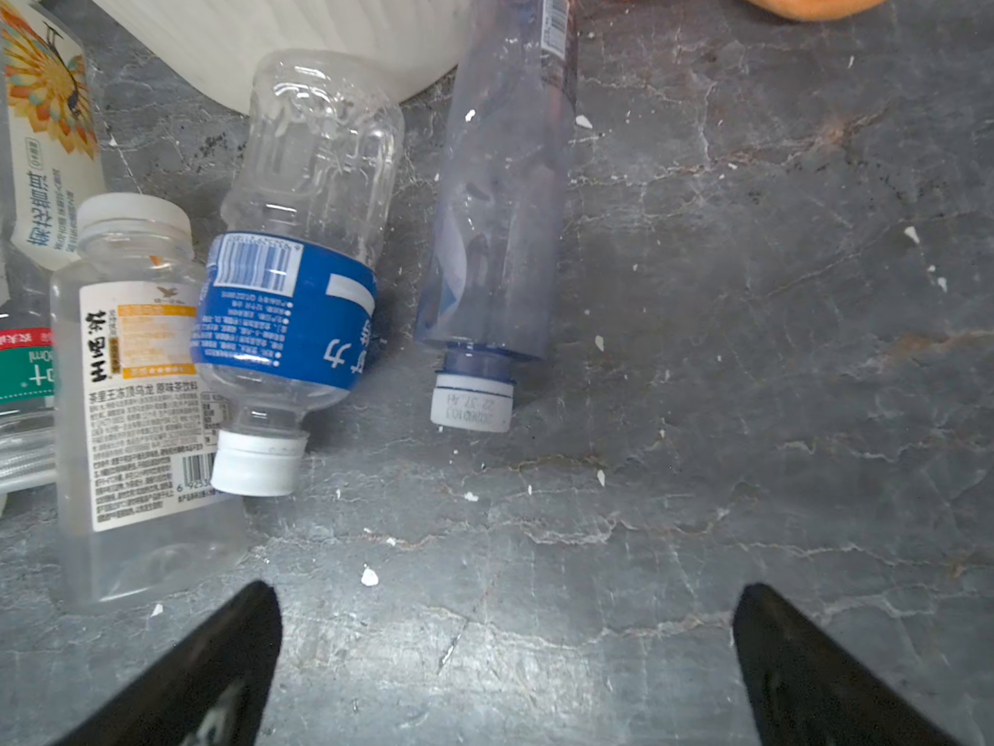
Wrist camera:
Question: A stop to keep the barcode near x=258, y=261 from being dragged toward the gripper should go on which side of the barcode, left or right, in the camera's view?
Answer: Right

Question: To bring the barcode within the gripper's grasp, should the gripper travel toward the camera image's right side?
Answer: No

Question: Which side edge of the image is the blue-labelled bottle near x=291, y=290 not close to, right or left?
Answer: Right

Question: To tow the blue-labelled bottle near x=291, y=290 closer to the centre of the photo, which side of it should the rope be tied to, right or left?
Answer: Right

